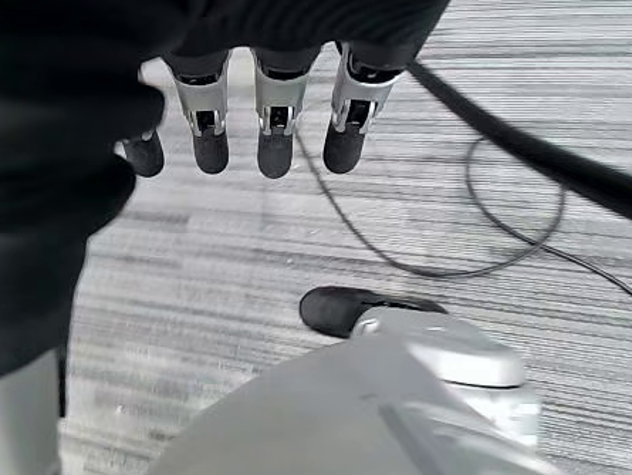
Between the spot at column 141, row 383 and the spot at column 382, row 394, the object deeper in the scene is the spot at column 141, row 383.
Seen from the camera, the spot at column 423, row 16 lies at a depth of nine centimetres.
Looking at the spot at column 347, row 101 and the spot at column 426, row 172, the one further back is the spot at column 426, row 172.
